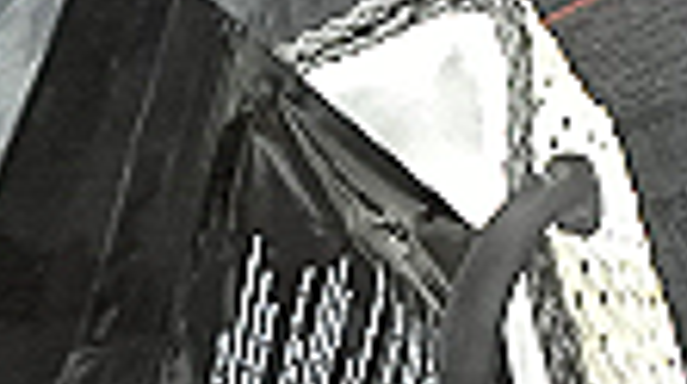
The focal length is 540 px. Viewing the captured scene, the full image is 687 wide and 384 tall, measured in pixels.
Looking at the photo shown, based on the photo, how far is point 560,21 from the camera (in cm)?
63.5

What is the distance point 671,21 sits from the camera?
1.825ft

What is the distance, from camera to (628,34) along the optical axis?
0.584 metres

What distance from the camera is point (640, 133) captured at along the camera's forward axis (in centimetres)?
56.5

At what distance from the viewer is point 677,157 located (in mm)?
539

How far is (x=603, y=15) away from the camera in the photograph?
1.979 feet

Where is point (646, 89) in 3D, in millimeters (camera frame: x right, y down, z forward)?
(329, -111, 565)

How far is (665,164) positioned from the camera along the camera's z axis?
54.6cm

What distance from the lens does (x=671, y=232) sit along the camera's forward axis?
0.534m

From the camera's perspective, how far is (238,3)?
1.035 meters
